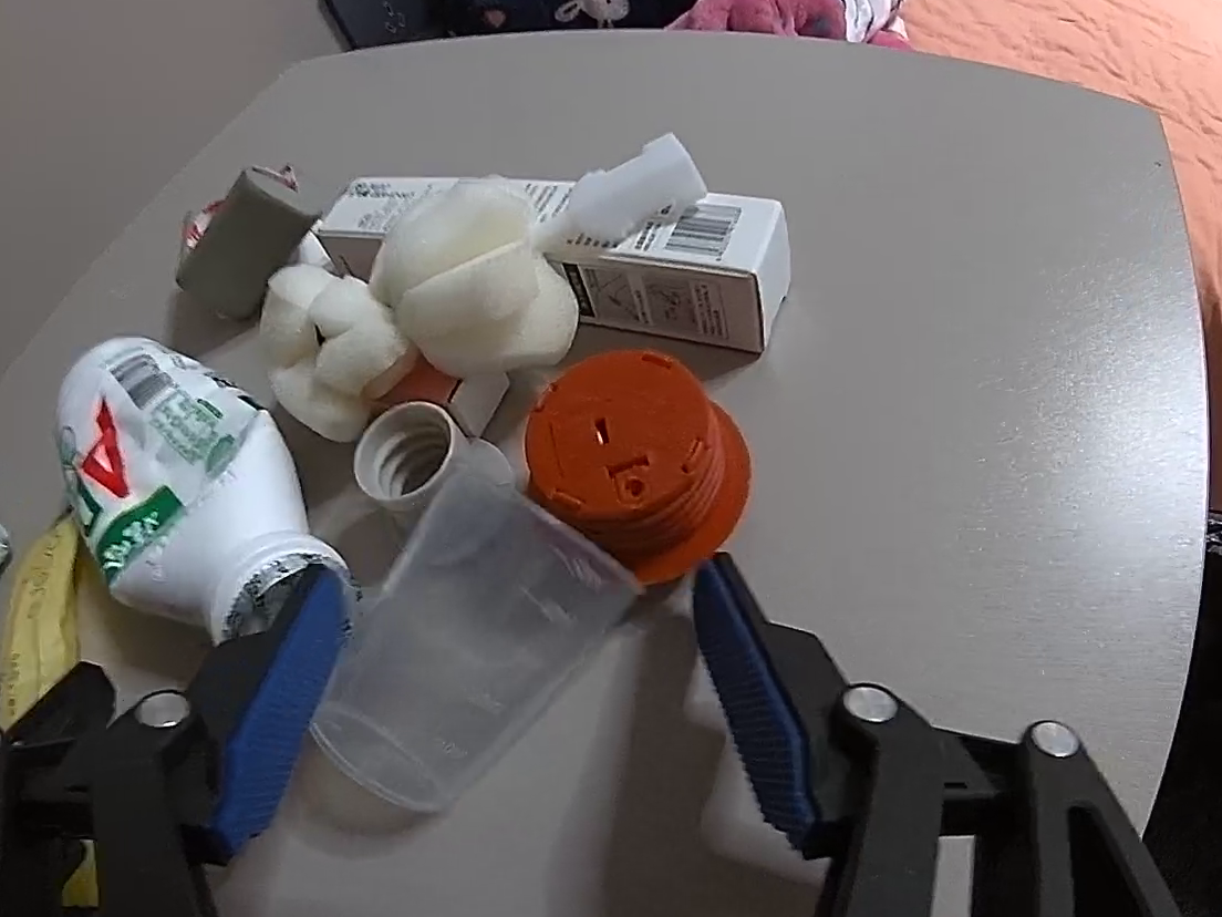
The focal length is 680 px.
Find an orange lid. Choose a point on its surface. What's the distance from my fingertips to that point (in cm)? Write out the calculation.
Where the fingertips would meet: at (523, 589), depth ≈ 12.9 cm
Orange lid: at (637, 476), depth ≈ 11.4 cm
Forward = object depth - fingertip depth = 11.4 - 12.9 = -1.5 cm
Right of the fingertips ≈ 1.9 cm
Down from the fingertips ≈ -2.4 cm
Distance = sqrt(forward^2 + right^2 + down^2) = sqrt((-1.5)^2 + 1.9^2 + (-2.4)^2) = 3.4 cm
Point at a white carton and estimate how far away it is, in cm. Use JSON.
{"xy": [681, 277], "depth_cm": 14.7}
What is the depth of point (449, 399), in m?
0.155
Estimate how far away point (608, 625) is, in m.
0.125
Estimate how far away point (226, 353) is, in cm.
23.5
